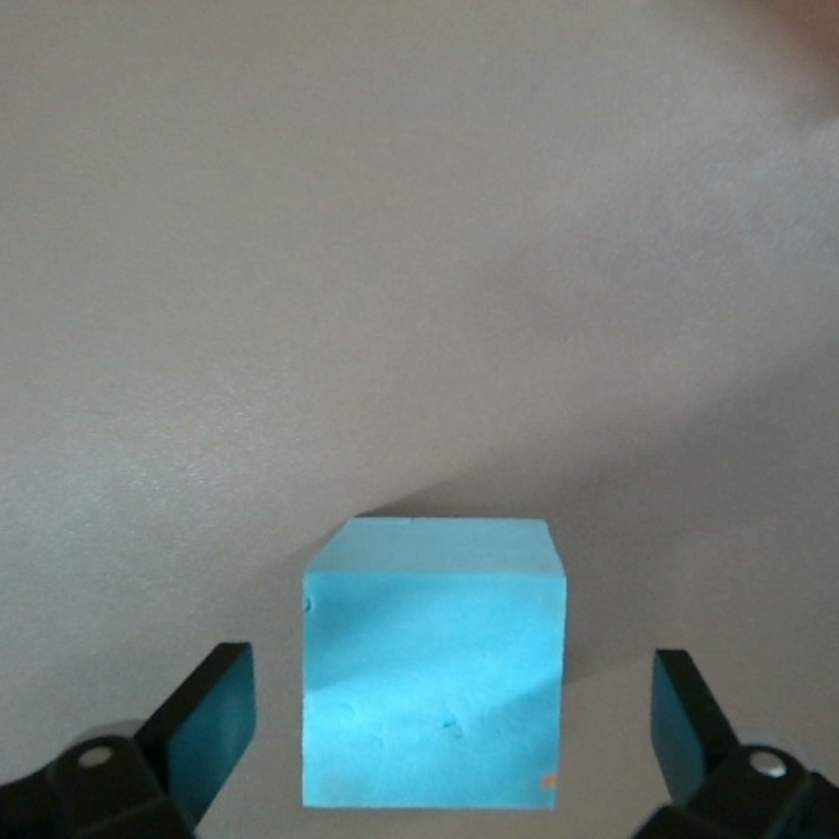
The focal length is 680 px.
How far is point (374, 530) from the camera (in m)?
0.196
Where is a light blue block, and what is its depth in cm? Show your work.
Pixel: (434, 616)
Edges: (305, 661), (562, 664)
Apparent size = sqrt((562 - 305)^2 + (664 - 661)^2) = 257 px
Physical size ≈ 6.0 cm
Distance from the camera = focal length * physical size / apparent size = 680 * 6.0 / 257 = 15.9 cm
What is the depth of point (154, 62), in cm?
19.8
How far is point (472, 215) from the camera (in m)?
0.204
